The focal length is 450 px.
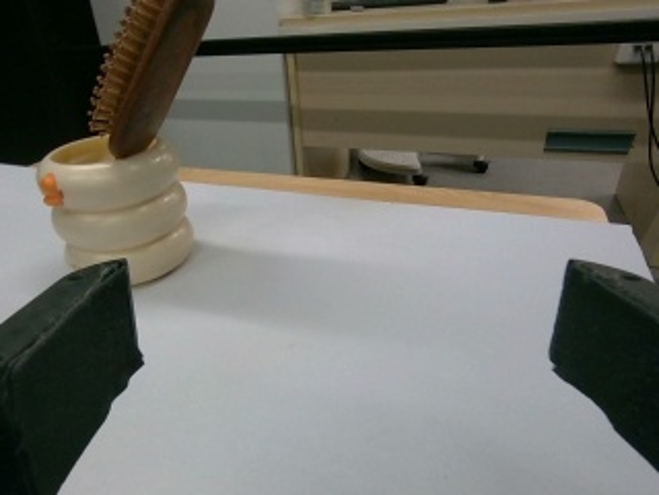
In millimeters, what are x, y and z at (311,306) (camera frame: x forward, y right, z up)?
(310, -13, -41)

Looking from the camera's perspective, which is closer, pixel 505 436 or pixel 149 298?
pixel 505 436

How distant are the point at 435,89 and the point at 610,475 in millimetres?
1321

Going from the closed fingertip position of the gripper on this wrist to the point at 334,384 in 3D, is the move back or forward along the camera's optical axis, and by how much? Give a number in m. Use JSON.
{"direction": "forward", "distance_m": 0.135}

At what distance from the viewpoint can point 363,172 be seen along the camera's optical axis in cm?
213.4

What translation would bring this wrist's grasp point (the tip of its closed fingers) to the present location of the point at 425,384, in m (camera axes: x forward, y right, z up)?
(0.132, 0.050, -0.067)

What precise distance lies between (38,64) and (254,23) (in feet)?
2.273

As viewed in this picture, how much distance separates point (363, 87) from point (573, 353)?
1445 millimetres

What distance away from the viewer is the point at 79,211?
0.301 metres

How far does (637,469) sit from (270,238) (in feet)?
0.953

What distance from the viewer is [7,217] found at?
46.6 centimetres

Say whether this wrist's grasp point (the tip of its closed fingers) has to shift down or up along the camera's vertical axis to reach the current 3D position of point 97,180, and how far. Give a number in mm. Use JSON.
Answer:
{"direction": "up", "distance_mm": 51}

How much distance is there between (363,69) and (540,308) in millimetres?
1253

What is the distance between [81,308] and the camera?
71mm

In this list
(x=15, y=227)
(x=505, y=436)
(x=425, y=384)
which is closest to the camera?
(x=505, y=436)

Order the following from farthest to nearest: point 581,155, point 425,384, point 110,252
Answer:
point 581,155 > point 110,252 > point 425,384

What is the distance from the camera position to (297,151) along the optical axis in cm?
160.5

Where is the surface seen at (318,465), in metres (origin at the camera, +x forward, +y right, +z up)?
(0.205, -0.005, -0.100)

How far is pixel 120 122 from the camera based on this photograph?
0.277 m

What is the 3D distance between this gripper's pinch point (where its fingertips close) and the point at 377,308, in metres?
0.197

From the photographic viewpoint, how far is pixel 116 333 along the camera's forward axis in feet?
0.271

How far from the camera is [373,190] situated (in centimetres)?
53.1

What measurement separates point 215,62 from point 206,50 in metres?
0.348

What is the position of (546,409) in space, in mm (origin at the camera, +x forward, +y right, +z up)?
(228, 107, -80)

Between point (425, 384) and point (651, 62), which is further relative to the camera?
point (651, 62)

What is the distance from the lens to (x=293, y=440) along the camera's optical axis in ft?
0.711

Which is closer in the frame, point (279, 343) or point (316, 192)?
point (279, 343)
